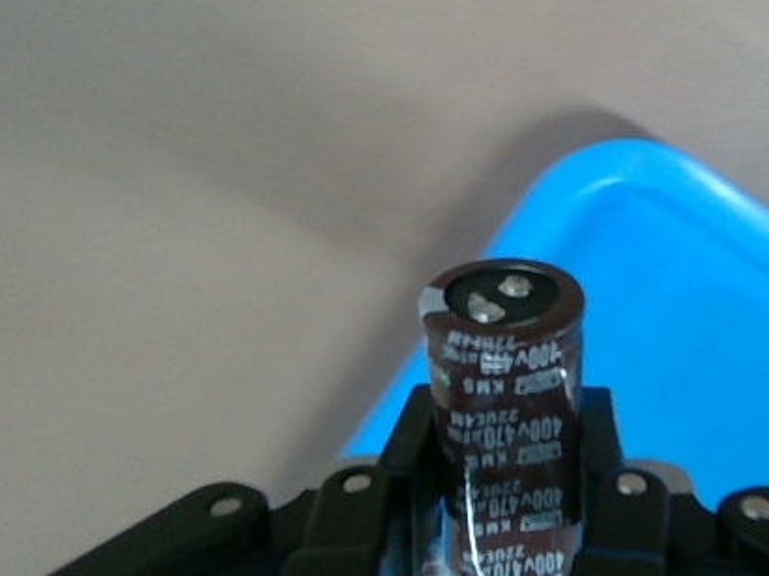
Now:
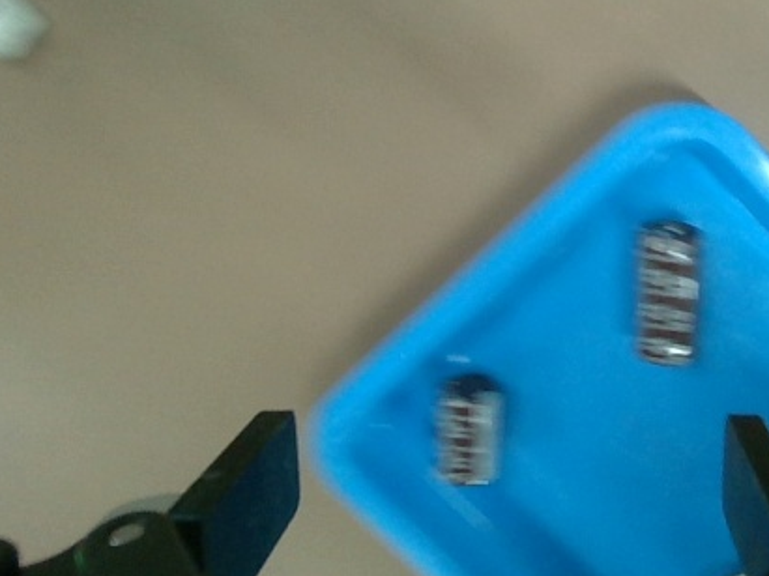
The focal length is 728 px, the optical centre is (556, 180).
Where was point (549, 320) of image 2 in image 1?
hidden
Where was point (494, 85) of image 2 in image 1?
[349, 157]
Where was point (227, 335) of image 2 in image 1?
[92, 536]
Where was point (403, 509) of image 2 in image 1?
out of view
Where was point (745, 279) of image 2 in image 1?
[721, 327]
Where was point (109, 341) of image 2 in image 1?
out of view
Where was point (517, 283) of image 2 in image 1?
hidden
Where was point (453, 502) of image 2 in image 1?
out of view
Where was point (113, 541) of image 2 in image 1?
on the gripper
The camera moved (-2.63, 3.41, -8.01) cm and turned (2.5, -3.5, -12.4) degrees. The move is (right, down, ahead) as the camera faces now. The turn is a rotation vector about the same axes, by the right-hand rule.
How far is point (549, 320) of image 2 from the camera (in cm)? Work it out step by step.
Match in image 1: hidden, so can't triangulate
Depth by eye ≈ 35.9 cm
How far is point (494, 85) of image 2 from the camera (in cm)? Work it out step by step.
Match in image 1: (349, 157)
Lens distortion: small
Without the rotation = (349, 157) rotated by (-2.5, 3.5, 12.4) degrees = (402, 150)
Disparity in x = 402 - 494 = -92 px
Pixels from centre = 402 - 556 = -154 px
Depth = (focal length × move right - pixels from centre × move ahead) / disparity = (728 × (-2.63) - (-154) × (-8.01)) / (-92) = (-1914.64 - 1233.54) / (-92) = -3148.18 / (-92) = 34.2 cm
